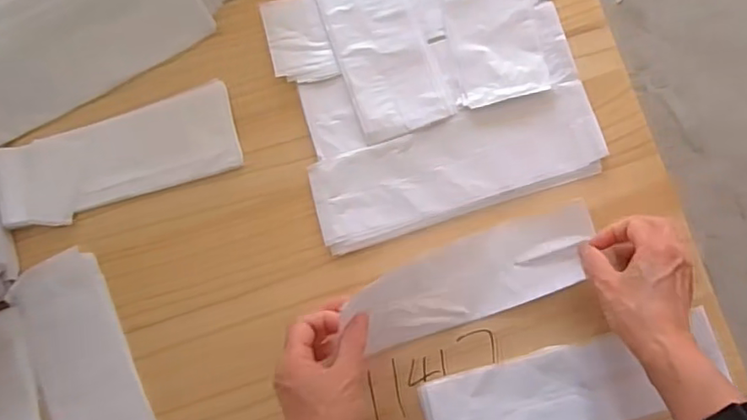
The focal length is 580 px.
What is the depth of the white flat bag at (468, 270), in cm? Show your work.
Endpoints: (343, 323), (594, 232)
True size: about 22.7 cm
Apparent size = sqrt((594 - 343)^2 + (323 - 232)^2) = 267 px
Distance from the camera = focal length * true size / apparent size = 580 * 22.7 / 267 = 49.3 cm
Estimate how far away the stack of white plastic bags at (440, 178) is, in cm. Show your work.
Endpoints: (315, 212), (597, 120)
True size: about 26.7 cm
Apparent size = sqrt((597 - 315)^2 + (212 - 120)^2) = 297 px
Distance from the camera = focal length * true size / apparent size = 580 * 26.7 / 297 = 52.1 cm
